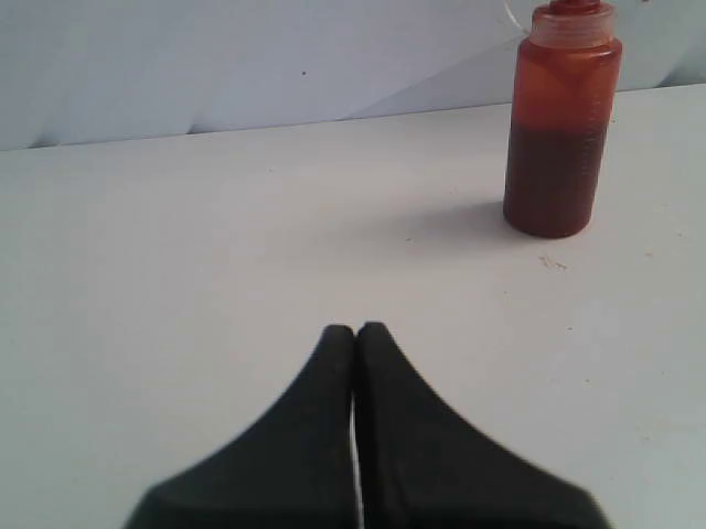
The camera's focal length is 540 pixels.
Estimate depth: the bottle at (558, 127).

~15.1 inches.

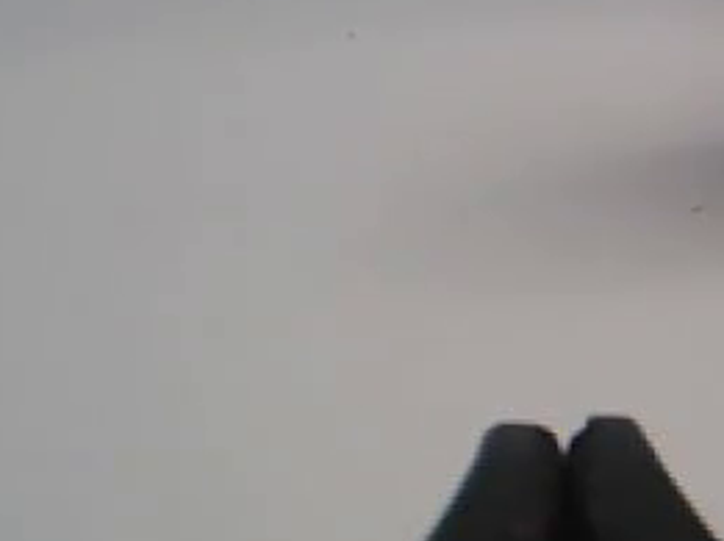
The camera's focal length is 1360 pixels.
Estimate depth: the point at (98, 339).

~17.2 inches.

